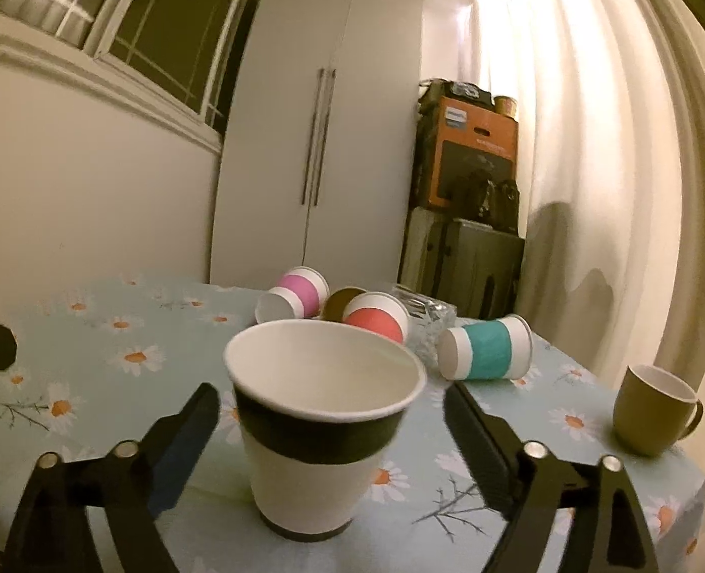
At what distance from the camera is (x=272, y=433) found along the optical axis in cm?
8.4

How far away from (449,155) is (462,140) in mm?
104

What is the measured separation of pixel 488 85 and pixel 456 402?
6.819 ft

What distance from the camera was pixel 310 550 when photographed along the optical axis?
102mm

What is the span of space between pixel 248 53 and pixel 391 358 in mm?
1907

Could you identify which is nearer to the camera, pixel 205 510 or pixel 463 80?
pixel 205 510

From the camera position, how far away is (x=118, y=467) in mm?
51

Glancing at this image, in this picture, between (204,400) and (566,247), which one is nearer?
(204,400)

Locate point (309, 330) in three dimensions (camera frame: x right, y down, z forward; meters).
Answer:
(-0.019, 0.020, 0.138)

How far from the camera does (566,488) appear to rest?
0.051 meters

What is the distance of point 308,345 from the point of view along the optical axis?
13.3 cm

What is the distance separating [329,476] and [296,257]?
1.531m

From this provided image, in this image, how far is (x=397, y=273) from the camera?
1.631 m

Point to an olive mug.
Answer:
(654, 412)

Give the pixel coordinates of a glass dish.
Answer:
[421,313]

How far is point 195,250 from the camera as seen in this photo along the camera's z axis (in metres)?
1.408

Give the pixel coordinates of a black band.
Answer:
(320, 424)

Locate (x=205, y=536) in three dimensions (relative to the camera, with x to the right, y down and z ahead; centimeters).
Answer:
(-6.5, 11.4, 9.5)

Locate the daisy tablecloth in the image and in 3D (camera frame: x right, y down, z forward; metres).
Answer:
(131, 359), at (-0.206, 0.065, 0.231)

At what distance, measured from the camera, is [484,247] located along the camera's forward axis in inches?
43.38

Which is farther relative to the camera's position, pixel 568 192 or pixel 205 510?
pixel 568 192
